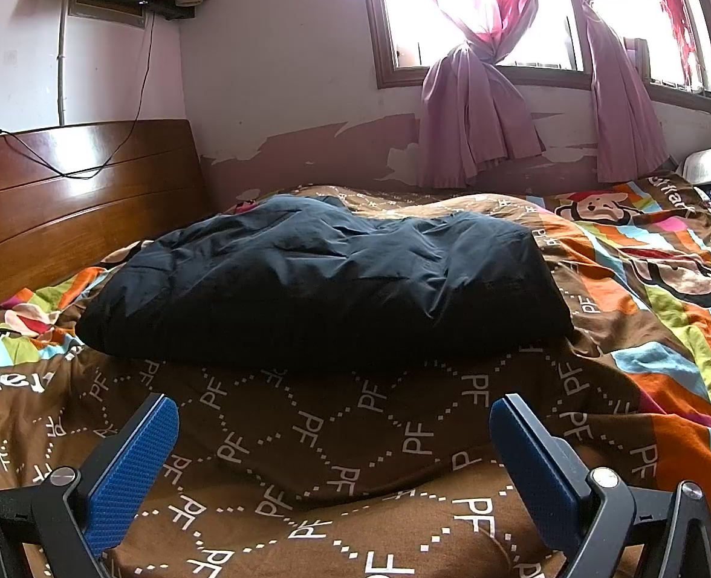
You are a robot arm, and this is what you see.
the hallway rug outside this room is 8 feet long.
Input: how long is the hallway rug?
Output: the hallway rug is 8 feet long.
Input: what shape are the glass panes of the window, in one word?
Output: rectangular
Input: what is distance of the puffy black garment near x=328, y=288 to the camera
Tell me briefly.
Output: Close to 333mm.
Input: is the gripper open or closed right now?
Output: it's open
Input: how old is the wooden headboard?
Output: can't tell from a photo
